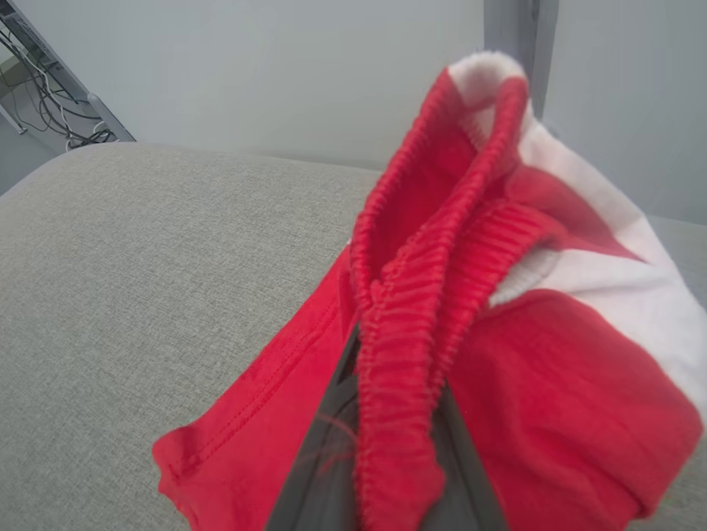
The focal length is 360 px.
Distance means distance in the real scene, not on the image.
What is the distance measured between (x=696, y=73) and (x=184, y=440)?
0.49 meters

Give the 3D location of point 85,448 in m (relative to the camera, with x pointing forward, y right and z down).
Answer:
(0.184, -0.137, 0.093)

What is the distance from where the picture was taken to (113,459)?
0.17 m

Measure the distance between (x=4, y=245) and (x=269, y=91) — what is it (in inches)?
16.21

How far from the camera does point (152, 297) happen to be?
0.805 feet

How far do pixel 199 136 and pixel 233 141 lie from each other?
0.333ft

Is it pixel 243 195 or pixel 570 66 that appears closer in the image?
pixel 243 195

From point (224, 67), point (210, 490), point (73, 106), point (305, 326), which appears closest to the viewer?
point (210, 490)

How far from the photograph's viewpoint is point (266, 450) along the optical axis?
0.484ft

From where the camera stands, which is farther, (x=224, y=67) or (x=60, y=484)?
(x=224, y=67)

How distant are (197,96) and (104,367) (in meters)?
0.64

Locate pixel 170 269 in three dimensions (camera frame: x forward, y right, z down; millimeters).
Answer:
(261, -126, 3)

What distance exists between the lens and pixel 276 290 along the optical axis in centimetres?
21.9

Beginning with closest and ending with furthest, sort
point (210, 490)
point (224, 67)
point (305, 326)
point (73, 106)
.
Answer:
point (210, 490) → point (305, 326) → point (224, 67) → point (73, 106)

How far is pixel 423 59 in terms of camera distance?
440 millimetres

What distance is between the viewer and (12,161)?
124.8 cm

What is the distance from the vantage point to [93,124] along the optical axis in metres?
1.28

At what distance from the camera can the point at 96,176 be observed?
15.66 inches

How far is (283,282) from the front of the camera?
0.727 ft

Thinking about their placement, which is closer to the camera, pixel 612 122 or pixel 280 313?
pixel 280 313

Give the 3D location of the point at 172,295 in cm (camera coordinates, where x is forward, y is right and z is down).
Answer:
(24.2, -11.6, 2.0)

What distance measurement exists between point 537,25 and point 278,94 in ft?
1.29

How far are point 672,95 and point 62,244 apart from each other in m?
0.58
